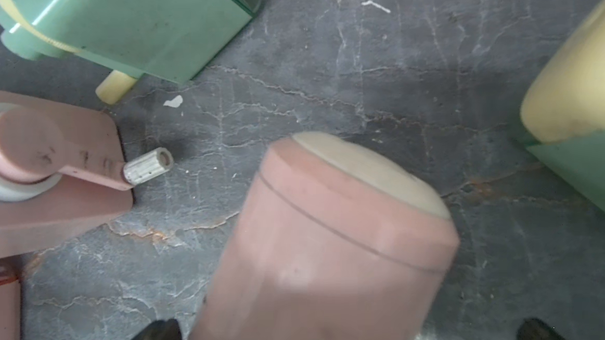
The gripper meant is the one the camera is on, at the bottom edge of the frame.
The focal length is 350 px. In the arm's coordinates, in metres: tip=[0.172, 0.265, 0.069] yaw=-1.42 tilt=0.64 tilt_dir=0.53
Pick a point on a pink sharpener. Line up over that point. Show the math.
Pink sharpener: pixel (322, 276)
Going straight down, the gripper lands at: (348, 337)
Offset right in the image ≈ 0.001 m
Offset up in the image ≈ 0.020 m
Image right, in the arm's axes = (cos(yaw), sin(yaw)) = (cos(-1.42), sin(-1.42)) = (0.150, -0.989)
Image up, in the arm's axes = (-sin(yaw), cos(yaw)) = (0.989, 0.150)
Move = offset right × image right + offset up × image up = 0.001 × (0.150, -0.989) + 0.020 × (0.989, 0.150) = (0.020, 0.002) m
Target = tip + move = (0.172, 0.265) + (0.020, 0.002) = (0.192, 0.267) m
Distance to move = √(0.020² + 0.002²) = 0.02010 m
Lined up to begin with (within 0.02 m)? 0.02010 ≥ 0.02, so no
